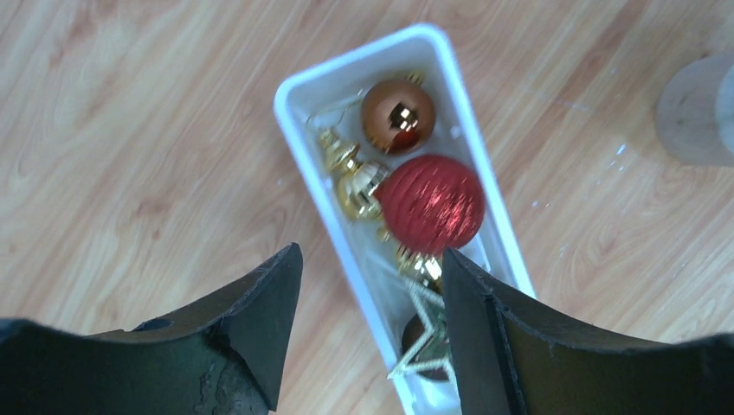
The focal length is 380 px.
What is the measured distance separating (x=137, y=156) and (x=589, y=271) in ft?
1.124

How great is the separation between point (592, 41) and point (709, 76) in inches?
2.74

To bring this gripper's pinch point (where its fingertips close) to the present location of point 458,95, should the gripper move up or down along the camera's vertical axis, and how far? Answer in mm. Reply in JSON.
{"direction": "up", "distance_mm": 79}

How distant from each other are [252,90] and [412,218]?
0.153 m

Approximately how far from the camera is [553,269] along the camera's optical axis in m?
0.277

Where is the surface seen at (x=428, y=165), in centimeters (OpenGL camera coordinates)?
(2.9, 2.4, -19.7)

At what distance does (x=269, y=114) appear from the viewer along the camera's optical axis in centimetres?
26.4

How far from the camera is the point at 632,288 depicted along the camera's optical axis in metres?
0.277

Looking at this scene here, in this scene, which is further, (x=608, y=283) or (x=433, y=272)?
(x=608, y=283)

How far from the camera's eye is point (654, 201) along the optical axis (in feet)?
0.878

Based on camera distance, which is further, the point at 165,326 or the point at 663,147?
the point at 663,147

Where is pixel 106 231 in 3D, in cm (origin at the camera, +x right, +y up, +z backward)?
(-20.1, -1.5, -27.9)

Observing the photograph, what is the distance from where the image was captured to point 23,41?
259mm

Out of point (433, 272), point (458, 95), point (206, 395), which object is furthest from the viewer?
point (433, 272)

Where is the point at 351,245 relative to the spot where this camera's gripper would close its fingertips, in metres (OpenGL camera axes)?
(-0.011, -0.003, -0.072)

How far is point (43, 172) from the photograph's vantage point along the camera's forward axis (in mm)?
273

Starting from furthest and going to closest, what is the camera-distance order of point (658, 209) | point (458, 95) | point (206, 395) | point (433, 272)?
point (658, 209), point (433, 272), point (458, 95), point (206, 395)

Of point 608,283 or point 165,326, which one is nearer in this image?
point 165,326

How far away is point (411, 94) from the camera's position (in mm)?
219

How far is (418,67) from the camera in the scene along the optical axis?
220mm

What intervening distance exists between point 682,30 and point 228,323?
12.96 inches

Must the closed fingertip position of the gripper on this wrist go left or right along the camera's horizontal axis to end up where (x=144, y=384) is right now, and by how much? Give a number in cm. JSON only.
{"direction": "left", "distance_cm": 3.0}

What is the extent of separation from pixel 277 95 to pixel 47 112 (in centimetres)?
19.5

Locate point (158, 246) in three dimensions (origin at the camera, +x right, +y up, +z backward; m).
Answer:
(-0.162, -0.027, -0.280)

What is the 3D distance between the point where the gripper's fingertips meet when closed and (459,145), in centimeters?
10.0

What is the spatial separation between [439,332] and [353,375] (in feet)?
0.323

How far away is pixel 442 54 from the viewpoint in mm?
195
